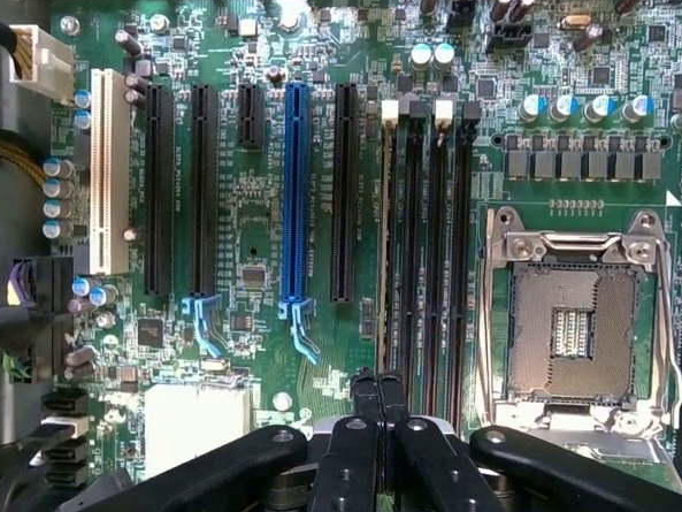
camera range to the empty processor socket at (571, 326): 18.6 cm.
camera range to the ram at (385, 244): 19.1 cm.
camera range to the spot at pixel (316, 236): 19.5 cm.
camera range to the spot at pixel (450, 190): 18.9 cm.
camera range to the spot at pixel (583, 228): 18.6 cm.
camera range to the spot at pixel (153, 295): 19.3 cm.
